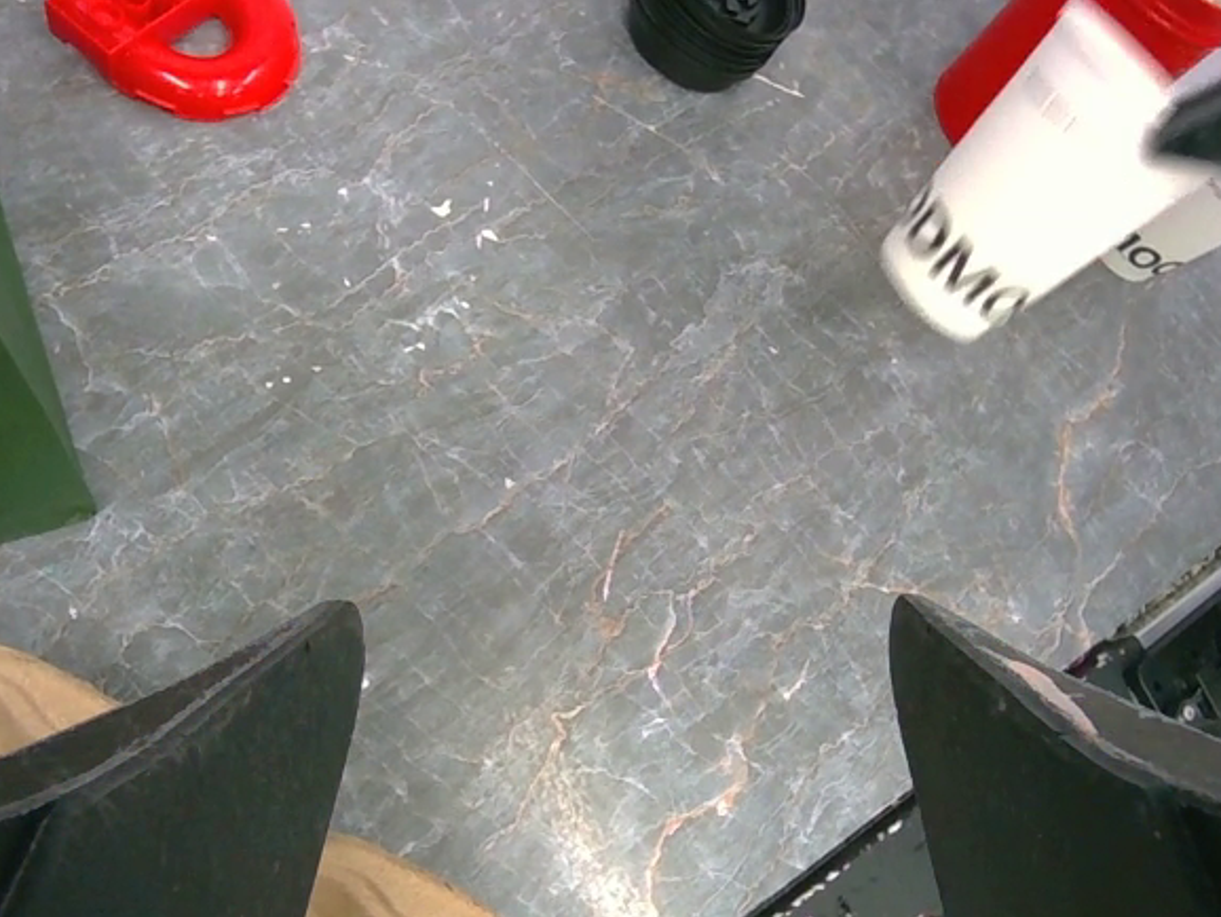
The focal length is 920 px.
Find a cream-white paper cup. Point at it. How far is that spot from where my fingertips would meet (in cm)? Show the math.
Where the fingertips would meet: at (621, 615), depth ≈ 14.9 cm
Cream-white paper cup: at (1050, 182), depth ≈ 33.3 cm
Ahead = object depth - fingertip depth = 33.3 - 14.9 = 18.4 cm
Right of the fingertips ≈ 15.5 cm
Down from the fingertips ≈ -13.5 cm
Distance = sqrt(ahead^2 + right^2 + down^2) = sqrt(18.4^2 + 15.5^2 + (-13.5)^2) = 27.6 cm
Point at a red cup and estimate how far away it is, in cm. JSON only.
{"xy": [1175, 34], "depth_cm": 48.7}
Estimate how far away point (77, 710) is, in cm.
24.9
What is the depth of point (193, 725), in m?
0.092
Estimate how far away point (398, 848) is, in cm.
34.5
